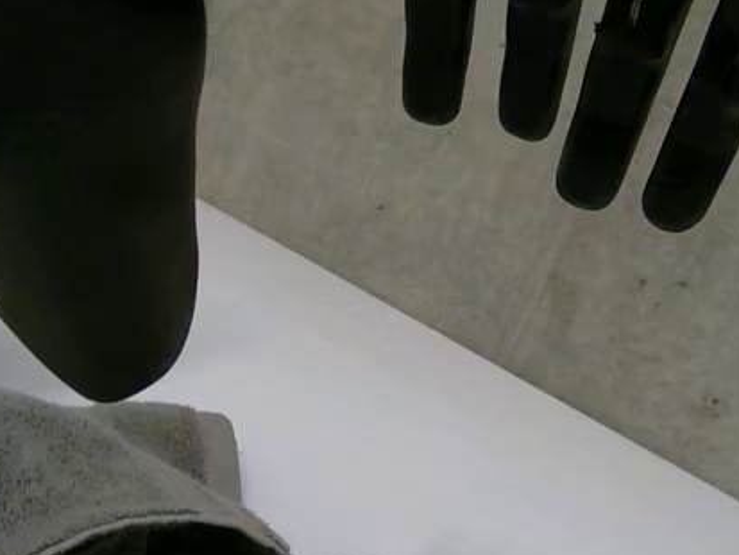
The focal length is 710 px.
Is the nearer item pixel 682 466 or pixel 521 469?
pixel 521 469

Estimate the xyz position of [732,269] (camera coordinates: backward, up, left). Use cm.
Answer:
(-64.0, 0.8, -34.3)

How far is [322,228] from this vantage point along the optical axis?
0.89 m

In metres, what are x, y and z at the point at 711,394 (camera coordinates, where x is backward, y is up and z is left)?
(-0.660, -0.115, -0.334)

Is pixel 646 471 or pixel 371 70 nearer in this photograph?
pixel 646 471

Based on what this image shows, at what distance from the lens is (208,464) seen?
38.9 cm

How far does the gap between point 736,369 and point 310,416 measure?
1.347 ft

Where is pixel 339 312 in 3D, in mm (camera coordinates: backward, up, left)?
(-767, -38, 31)

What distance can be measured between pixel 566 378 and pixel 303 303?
0.955 ft

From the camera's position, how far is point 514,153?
74.6 cm

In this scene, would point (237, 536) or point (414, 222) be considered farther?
point (414, 222)

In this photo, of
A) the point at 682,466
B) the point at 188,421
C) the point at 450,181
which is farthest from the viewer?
the point at 450,181

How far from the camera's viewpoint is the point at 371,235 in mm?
852

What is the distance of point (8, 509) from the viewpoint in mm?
254

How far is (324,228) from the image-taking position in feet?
2.91

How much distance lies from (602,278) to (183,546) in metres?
0.53

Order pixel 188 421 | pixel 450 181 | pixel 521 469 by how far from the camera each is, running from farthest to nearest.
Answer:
pixel 450 181, pixel 521 469, pixel 188 421

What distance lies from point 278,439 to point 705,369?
425 millimetres

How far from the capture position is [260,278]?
2.563 ft

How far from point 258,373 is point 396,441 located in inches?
4.88

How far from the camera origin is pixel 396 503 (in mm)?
465

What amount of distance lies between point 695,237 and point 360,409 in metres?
0.36

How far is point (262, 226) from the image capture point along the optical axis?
0.94 m
